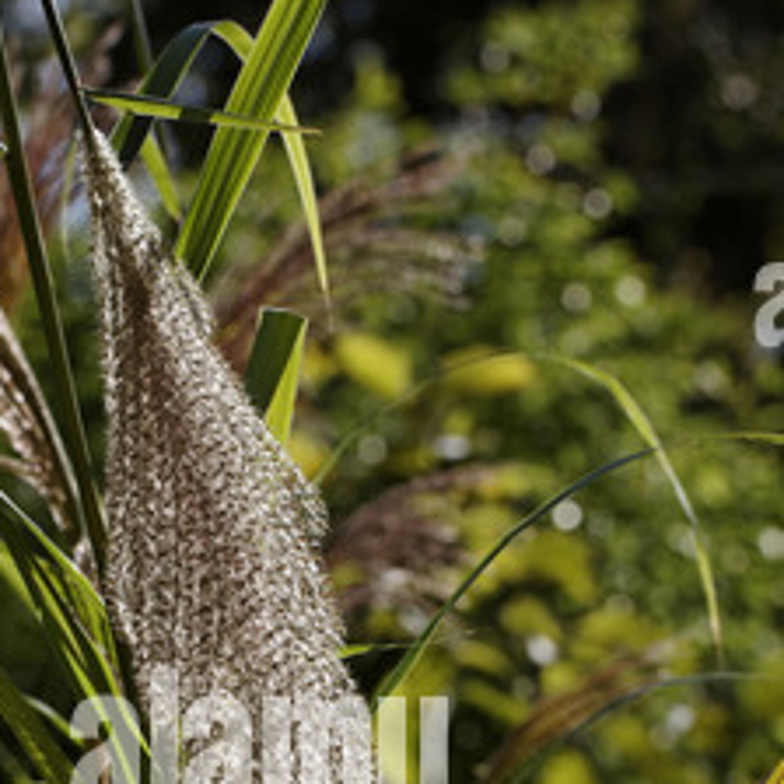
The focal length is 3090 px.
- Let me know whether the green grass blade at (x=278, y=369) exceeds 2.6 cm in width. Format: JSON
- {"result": false}
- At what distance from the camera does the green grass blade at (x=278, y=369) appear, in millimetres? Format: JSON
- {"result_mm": 824}
